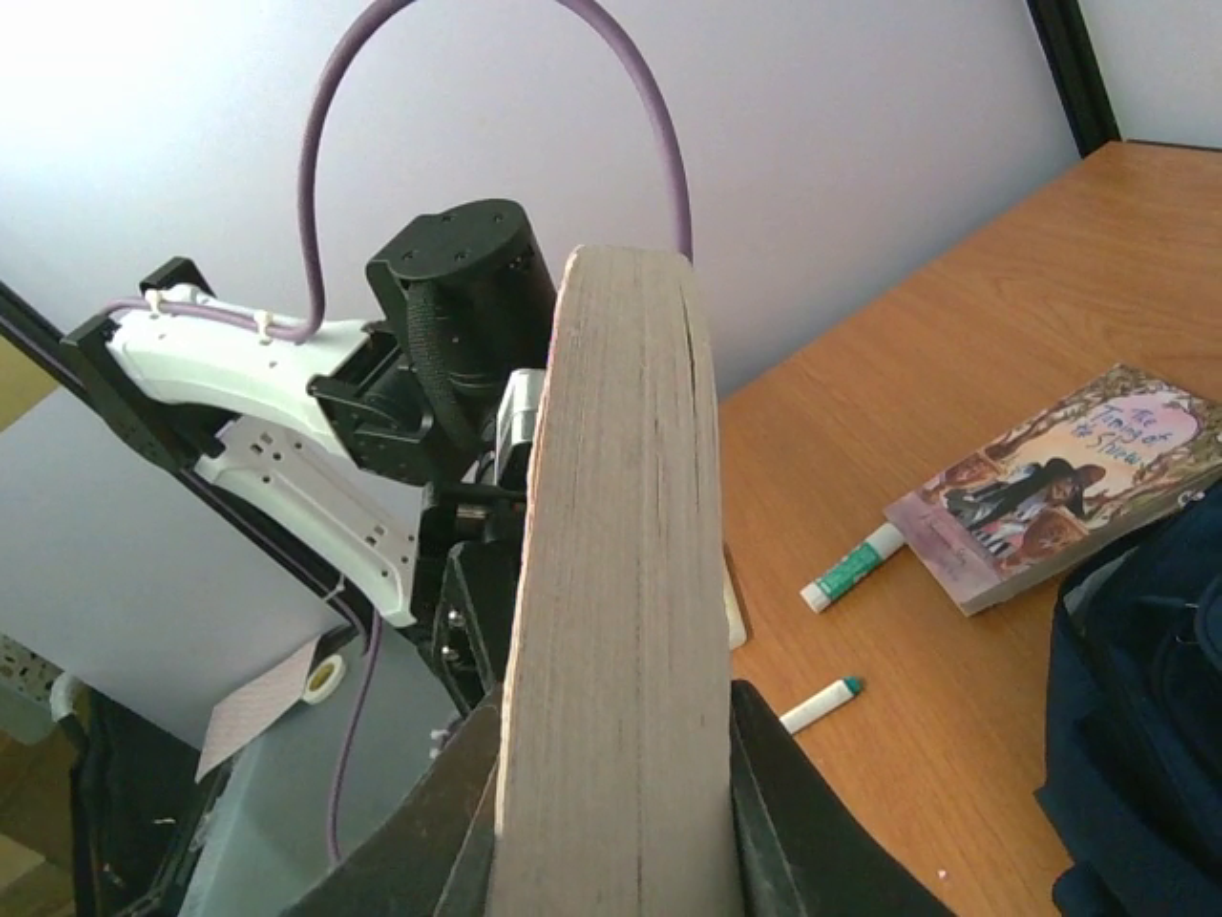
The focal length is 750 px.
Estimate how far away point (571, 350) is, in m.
0.092
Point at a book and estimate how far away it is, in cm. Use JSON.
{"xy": [613, 778], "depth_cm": 6.4}
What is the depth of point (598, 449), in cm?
8.4
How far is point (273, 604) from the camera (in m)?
0.945
